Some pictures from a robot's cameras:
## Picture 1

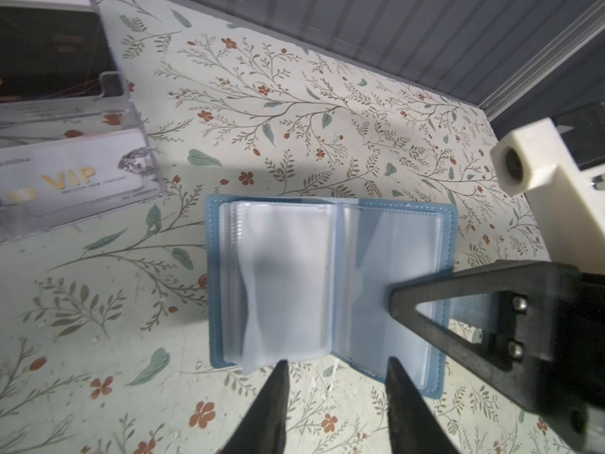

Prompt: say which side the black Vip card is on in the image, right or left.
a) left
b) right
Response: a

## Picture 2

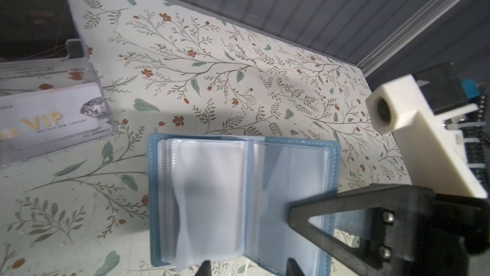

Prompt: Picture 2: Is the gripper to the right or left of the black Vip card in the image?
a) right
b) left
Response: a

